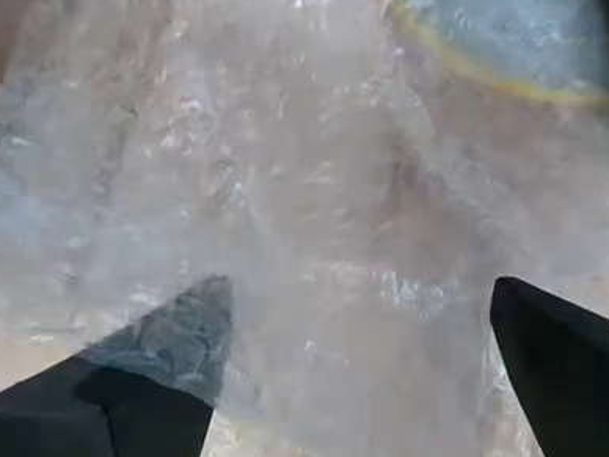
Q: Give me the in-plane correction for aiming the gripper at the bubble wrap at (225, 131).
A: left 5.4 cm and up 0.9 cm
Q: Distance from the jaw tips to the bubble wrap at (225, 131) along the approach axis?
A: about 12.8 cm
